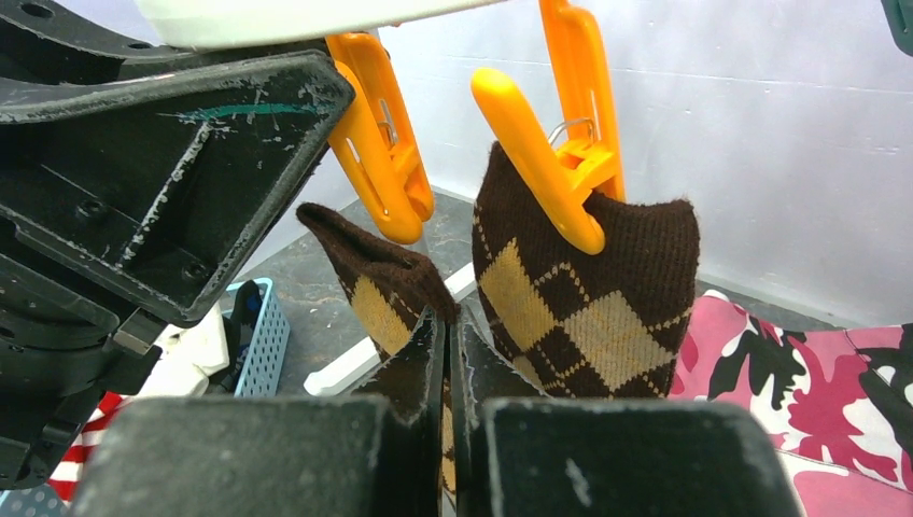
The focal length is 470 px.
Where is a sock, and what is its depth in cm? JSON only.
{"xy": [588, 312], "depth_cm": 14.2}
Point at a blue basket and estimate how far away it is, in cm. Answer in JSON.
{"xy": [261, 365], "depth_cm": 53.3}
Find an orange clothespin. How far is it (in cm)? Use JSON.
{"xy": [371, 137], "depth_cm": 11.3}
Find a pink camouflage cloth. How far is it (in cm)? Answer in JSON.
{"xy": [823, 382], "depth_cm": 40.9}
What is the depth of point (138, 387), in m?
0.228
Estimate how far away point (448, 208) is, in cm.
81.4
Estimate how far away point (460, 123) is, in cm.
76.0
